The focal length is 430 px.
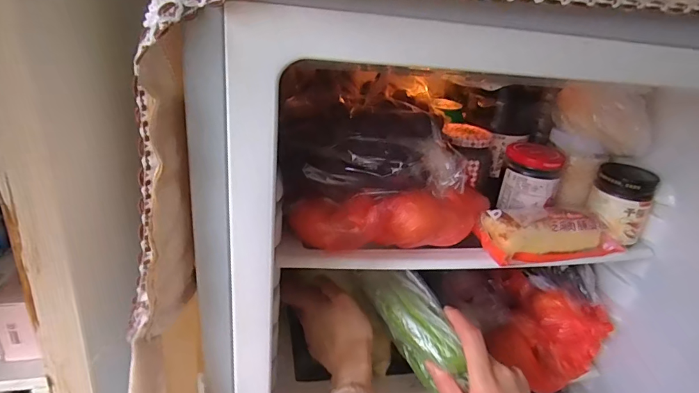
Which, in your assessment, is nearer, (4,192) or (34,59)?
(34,59)

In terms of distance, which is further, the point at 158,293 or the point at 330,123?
the point at 330,123

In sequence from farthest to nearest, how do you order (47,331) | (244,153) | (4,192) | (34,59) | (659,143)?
(659,143)
(47,331)
(4,192)
(34,59)
(244,153)

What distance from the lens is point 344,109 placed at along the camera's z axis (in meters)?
0.408

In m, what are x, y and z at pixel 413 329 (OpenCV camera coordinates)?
(0.063, 0.131, 0.421)

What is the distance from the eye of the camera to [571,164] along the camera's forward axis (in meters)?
0.511

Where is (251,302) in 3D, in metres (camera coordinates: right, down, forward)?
(-0.064, 0.069, 0.282)

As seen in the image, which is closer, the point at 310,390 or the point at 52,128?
the point at 52,128

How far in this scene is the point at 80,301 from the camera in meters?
0.376

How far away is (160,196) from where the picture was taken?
0.223 metres

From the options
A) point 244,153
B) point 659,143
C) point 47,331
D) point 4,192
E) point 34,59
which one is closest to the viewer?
point 244,153

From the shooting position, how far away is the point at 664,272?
1.577 ft

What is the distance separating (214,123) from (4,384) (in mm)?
354

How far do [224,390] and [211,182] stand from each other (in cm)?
16.4

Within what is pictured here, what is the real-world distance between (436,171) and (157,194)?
0.264 metres

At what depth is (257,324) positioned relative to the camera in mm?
291

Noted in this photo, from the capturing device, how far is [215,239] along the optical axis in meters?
0.256

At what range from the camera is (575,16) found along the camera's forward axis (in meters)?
0.217

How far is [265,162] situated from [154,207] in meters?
0.061

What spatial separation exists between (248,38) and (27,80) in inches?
7.26

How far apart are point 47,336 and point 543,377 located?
53.1cm

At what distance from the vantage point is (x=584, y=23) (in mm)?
222

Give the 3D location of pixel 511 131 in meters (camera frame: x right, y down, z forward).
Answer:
(0.208, -0.083, 0.545)
